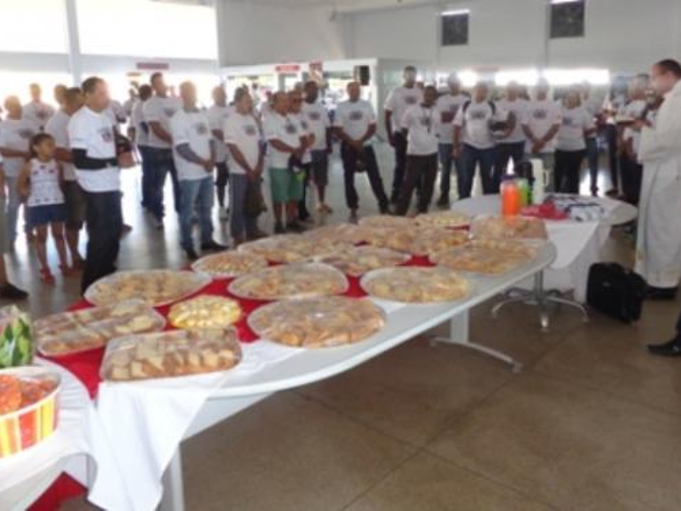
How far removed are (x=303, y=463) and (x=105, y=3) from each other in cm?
1463

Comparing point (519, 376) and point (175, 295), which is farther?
point (519, 376)

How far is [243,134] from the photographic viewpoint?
19.9ft

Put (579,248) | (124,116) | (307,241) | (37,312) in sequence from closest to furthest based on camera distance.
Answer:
(307,241), (579,248), (37,312), (124,116)

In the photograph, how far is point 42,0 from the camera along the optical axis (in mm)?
13387

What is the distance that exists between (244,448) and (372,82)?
1269 cm

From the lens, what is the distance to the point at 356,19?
1873 cm

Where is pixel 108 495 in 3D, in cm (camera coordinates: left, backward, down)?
(61, -158, 63)

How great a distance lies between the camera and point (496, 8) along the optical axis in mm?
15599

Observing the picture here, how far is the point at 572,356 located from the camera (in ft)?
11.3

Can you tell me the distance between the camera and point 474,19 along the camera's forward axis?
52.8 ft

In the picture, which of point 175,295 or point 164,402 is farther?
point 175,295

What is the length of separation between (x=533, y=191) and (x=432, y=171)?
3524mm

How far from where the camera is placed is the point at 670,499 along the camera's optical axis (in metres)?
2.16

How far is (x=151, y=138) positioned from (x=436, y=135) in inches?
137

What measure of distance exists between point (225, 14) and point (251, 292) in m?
15.7

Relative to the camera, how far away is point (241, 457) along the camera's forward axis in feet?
8.39

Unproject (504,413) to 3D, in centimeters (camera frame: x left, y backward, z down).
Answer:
(-79, -282, 76)

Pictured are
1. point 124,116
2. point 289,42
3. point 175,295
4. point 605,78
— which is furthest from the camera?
point 289,42

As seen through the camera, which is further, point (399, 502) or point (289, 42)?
point (289, 42)

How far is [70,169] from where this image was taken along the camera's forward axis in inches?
216

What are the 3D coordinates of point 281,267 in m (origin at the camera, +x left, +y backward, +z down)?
(0.24, -2.46, 0.05)

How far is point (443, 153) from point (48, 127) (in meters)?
4.89
